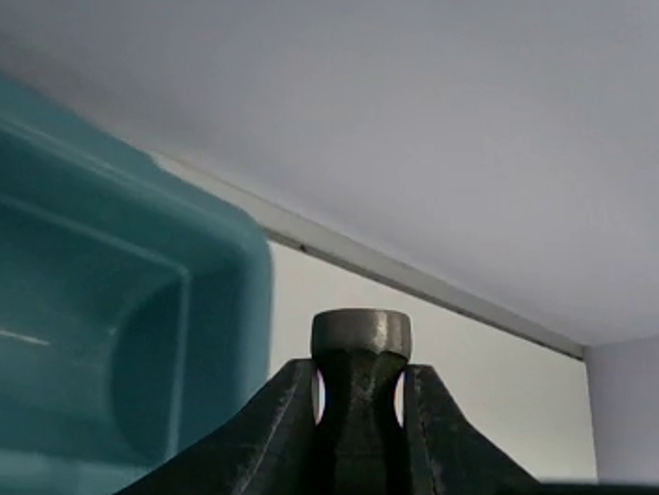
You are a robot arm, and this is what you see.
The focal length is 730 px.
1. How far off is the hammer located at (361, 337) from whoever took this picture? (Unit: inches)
5
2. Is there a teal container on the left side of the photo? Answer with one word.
Yes
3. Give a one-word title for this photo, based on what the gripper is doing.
Gripping
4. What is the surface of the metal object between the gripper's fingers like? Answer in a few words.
Dull, worn and scuffed
